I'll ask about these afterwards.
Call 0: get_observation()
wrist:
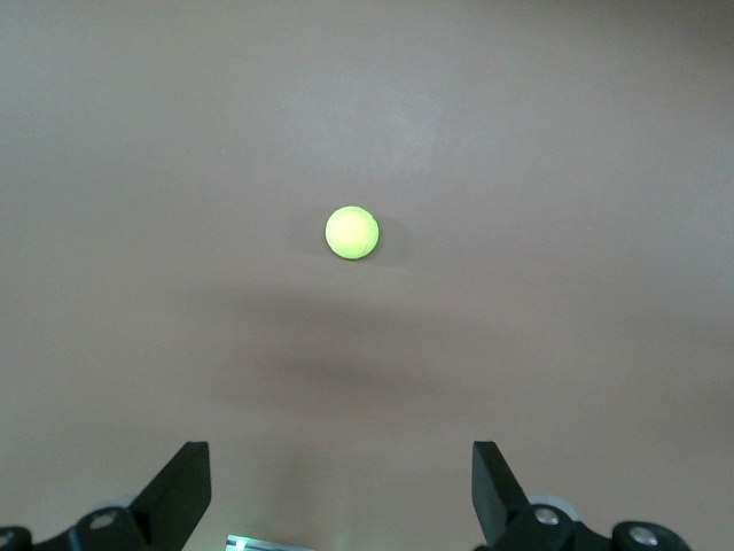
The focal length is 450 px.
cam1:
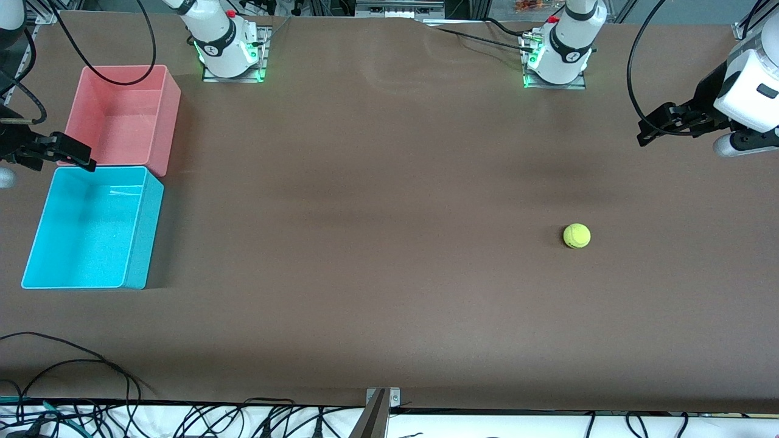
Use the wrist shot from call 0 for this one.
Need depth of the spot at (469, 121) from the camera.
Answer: 557 millimetres
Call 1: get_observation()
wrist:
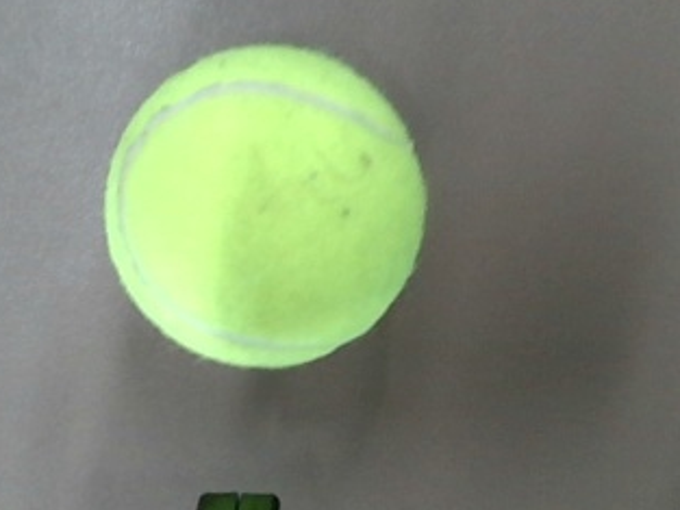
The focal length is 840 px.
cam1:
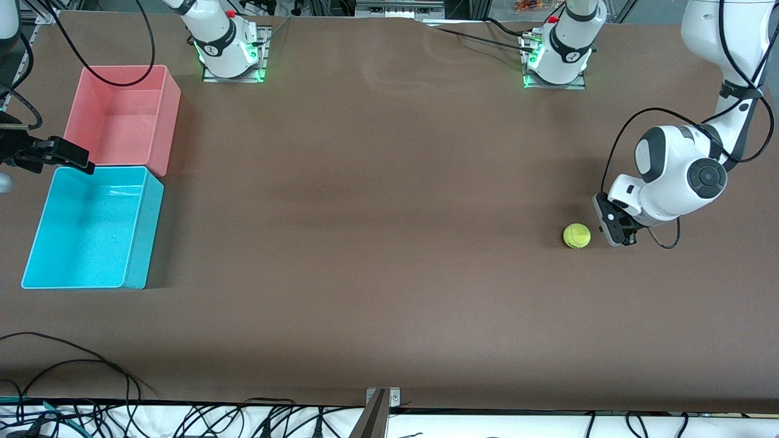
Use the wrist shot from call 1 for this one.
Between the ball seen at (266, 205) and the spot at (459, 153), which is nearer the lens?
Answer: The ball seen at (266, 205)
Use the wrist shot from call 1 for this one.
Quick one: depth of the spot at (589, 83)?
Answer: 200 millimetres
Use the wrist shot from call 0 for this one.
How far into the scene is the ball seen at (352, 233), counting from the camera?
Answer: 547 millimetres
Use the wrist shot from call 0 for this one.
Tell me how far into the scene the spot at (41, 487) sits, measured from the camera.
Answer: 660 millimetres
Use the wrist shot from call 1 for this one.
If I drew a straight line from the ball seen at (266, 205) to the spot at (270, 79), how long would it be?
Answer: 25 millimetres
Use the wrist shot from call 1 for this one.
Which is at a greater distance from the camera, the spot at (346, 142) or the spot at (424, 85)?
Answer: The spot at (424, 85)
